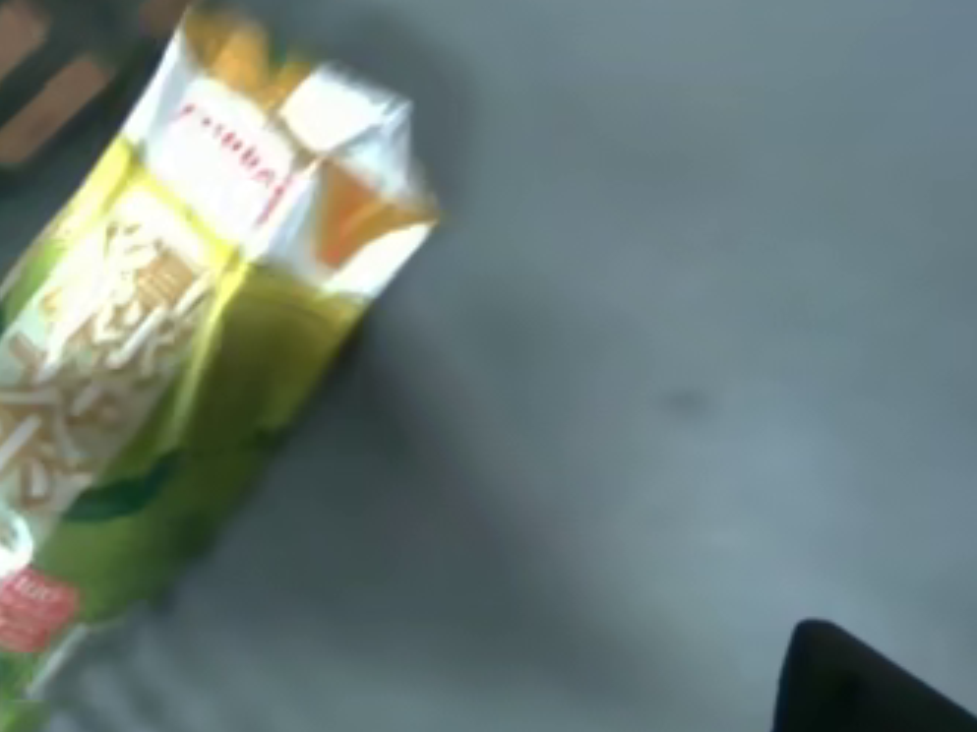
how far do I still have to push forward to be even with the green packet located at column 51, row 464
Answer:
55 millimeters
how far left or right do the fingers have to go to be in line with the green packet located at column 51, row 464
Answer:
Left: 48 millimeters
